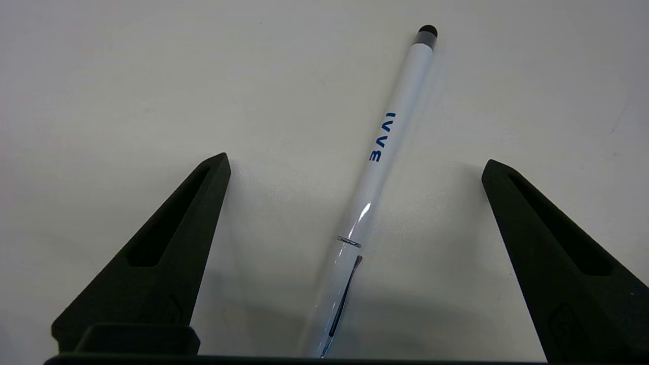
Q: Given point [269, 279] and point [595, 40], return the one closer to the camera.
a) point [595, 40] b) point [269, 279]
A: b
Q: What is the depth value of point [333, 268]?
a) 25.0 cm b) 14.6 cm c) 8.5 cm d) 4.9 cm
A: b
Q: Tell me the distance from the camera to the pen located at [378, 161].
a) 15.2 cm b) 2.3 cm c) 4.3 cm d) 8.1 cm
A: a
